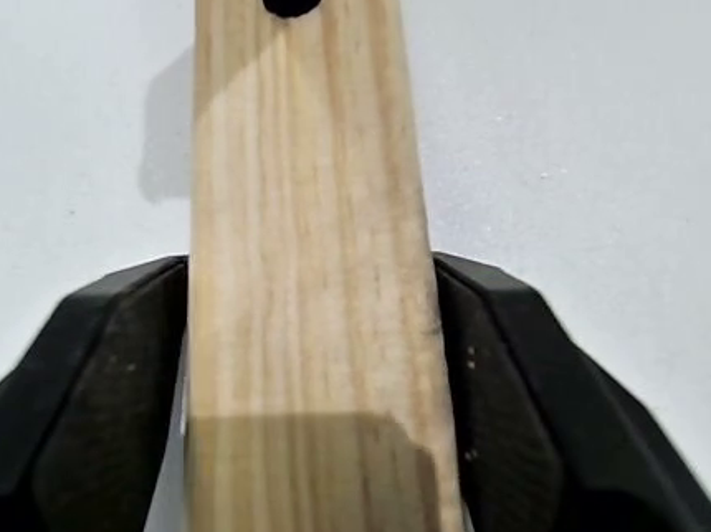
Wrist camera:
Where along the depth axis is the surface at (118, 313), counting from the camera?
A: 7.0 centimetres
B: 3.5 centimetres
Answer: A
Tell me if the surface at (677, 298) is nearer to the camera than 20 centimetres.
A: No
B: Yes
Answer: B
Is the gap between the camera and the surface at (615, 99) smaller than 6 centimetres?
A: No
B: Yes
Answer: A
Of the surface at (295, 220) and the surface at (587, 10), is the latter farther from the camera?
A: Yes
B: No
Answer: A
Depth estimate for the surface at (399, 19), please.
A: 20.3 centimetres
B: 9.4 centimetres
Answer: B
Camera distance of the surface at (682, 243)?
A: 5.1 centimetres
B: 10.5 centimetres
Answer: B
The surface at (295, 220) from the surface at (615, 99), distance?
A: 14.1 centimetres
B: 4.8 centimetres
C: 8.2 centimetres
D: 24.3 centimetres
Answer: C
